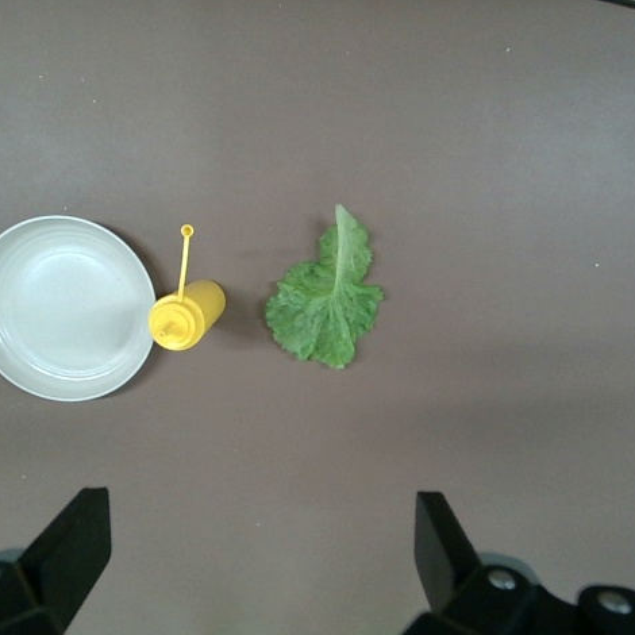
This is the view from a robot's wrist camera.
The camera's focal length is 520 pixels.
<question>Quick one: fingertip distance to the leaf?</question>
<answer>0.396 m</answer>
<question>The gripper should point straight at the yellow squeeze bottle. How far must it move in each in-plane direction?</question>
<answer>Left by 0.080 m; up by 0.029 m</answer>
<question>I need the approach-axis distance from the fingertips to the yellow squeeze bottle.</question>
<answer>0.264 m</answer>
